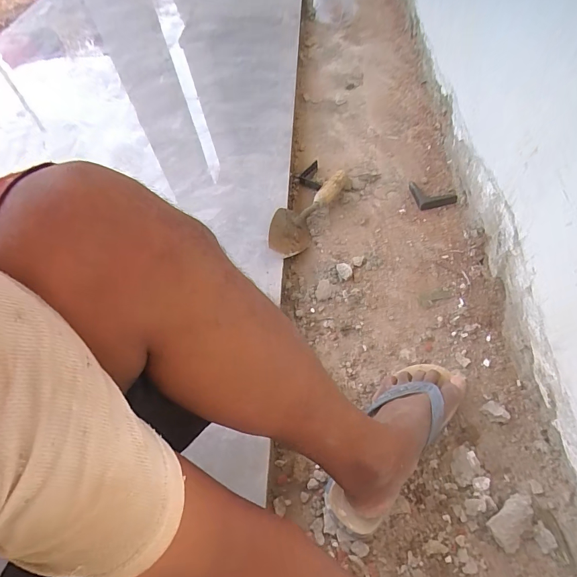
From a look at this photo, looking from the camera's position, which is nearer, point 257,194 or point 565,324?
point 565,324

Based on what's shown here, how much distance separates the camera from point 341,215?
0.787m

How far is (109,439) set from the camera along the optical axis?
7.61 inches

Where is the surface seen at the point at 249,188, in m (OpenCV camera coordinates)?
(-0.083, -0.213, 0.801)

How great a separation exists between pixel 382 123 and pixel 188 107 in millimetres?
526

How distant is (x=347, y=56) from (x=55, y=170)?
1091 millimetres

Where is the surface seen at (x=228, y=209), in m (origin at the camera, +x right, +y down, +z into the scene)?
(-0.123, -0.161, 0.772)

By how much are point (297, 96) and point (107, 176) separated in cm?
92.3

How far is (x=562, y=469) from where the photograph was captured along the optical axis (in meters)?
0.471

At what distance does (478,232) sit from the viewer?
706mm

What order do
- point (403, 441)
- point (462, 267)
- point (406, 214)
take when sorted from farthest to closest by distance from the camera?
1. point (406, 214)
2. point (462, 267)
3. point (403, 441)

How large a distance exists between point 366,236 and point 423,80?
0.583 metres

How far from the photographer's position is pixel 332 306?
2.185 feet

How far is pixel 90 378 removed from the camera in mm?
191

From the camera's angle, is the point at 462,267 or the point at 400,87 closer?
the point at 462,267

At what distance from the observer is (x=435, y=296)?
0.653m

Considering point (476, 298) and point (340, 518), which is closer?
point (340, 518)

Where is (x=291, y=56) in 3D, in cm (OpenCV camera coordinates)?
(0.8, -62.7, 101.6)

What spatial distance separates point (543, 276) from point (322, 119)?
0.689 metres

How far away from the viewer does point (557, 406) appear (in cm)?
45.5

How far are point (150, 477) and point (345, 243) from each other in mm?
595

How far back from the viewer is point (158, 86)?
1.058 meters

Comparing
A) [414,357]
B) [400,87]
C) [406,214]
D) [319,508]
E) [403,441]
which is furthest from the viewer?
[400,87]
